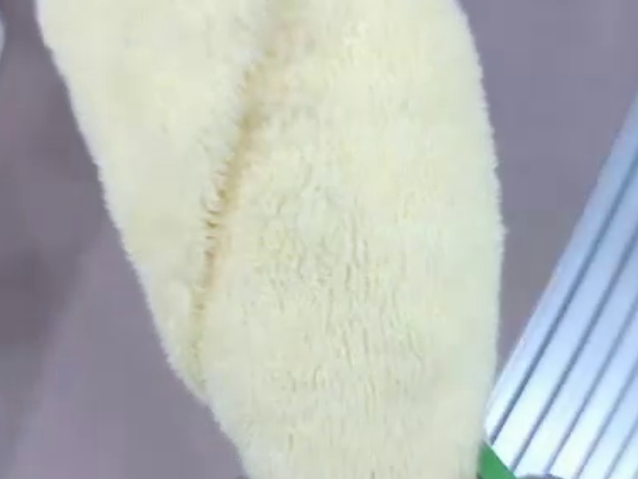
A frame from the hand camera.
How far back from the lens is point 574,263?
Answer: 18.2in
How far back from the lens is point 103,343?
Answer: 11.6in
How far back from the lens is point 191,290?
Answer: 4.0in
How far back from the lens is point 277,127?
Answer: 3.6in
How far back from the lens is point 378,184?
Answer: 3.7in
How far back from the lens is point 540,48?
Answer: 12.1in
